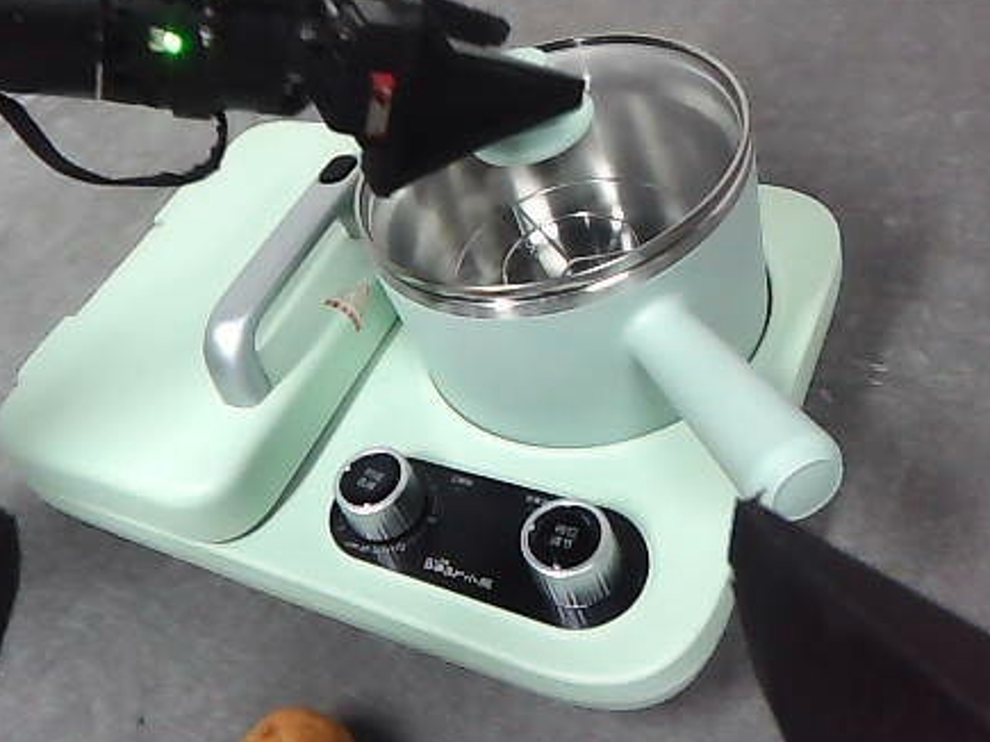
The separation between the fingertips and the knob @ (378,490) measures 29.1 centimetres.
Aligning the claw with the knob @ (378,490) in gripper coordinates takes 0.2 centimetres to the right and 15.0 centimetres down.
